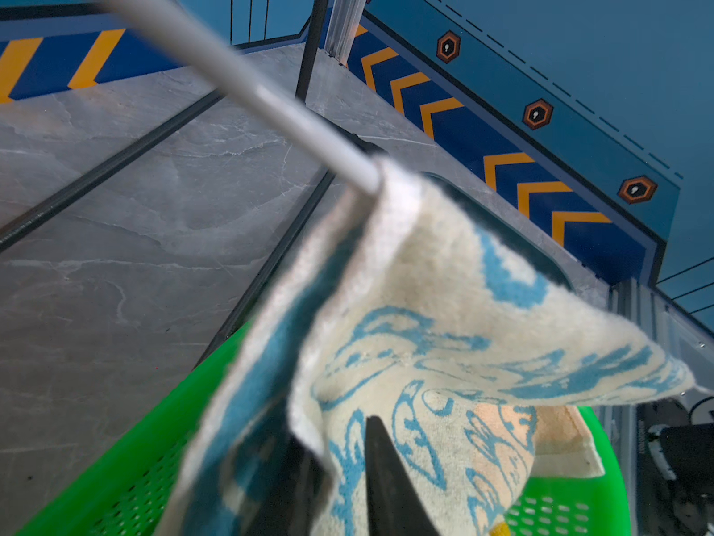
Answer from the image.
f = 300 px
What is the true 3D distance from the spot at (587,520) to the spot at (274,207)? (in centimetres) Just the number.
37.4
depth from camera for the spot at (506,488)
(in centimetres) Just the number.
19.8
How far does the spot at (312,482) lie from the point of view of this shot? (in centimetres) Just the number.
6.8
Can you tell how much farther the camera is from the spot at (274,207) than from the spot at (211,242)? (in centimetres) Just the number.
5.3
